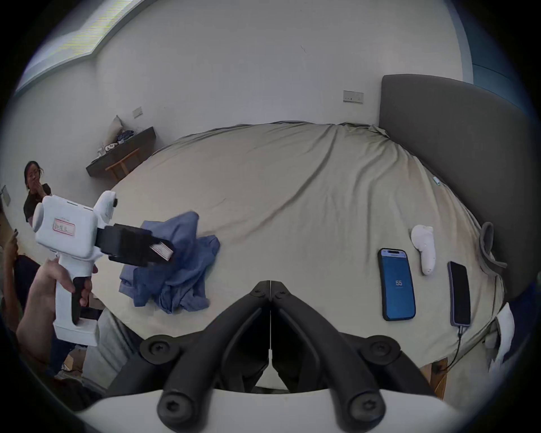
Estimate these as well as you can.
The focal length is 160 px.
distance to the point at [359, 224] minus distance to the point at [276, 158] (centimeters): -30.4
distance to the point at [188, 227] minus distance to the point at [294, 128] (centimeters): -74.7
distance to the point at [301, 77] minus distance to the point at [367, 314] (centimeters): 72.0
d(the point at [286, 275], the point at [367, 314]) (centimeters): 16.1
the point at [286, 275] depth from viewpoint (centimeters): 27.8
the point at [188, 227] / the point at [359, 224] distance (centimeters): 36.8
